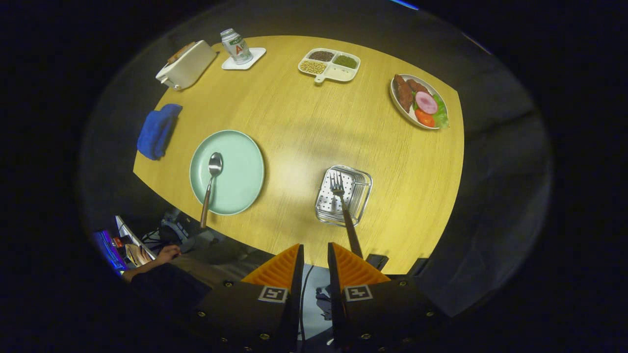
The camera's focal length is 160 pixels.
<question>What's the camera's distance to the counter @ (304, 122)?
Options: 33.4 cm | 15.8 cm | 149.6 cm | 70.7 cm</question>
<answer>33.4 cm</answer>
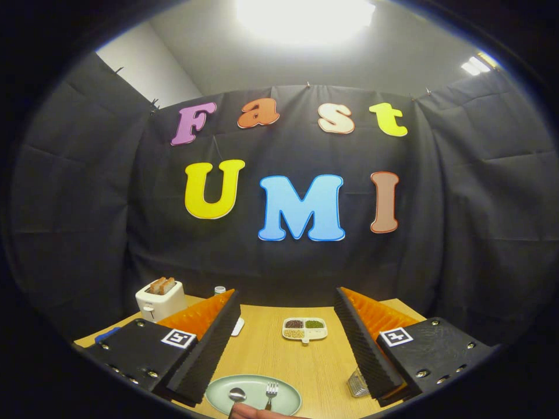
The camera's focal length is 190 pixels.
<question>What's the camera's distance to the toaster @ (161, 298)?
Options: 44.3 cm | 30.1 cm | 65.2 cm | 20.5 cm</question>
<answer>44.3 cm</answer>
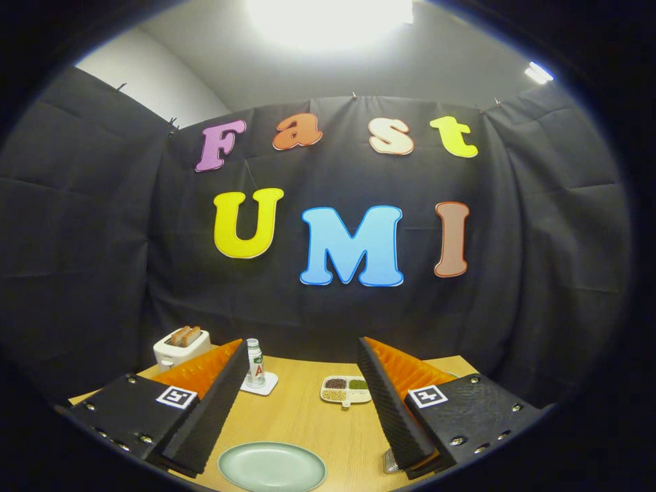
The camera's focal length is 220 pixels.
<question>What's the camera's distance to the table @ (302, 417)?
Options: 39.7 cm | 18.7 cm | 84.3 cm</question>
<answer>39.7 cm</answer>
